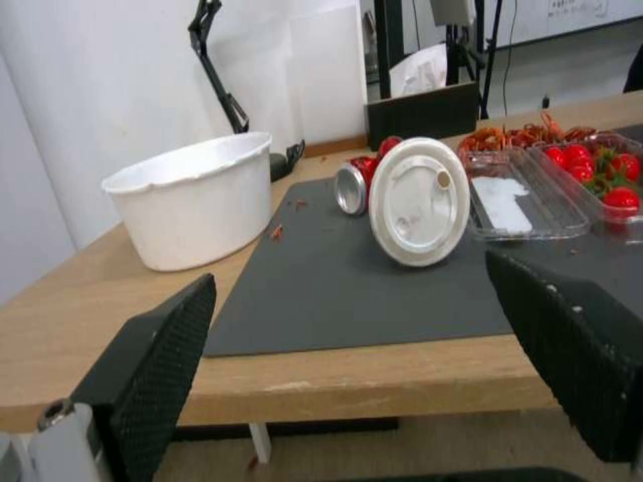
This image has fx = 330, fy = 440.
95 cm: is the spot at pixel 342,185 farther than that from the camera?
nope
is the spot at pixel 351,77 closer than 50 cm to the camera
nope
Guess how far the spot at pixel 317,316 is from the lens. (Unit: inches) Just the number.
11.2
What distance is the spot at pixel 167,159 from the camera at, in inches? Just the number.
21.1
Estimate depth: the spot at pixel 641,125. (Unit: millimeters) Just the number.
512
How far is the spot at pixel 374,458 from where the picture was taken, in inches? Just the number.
41.4
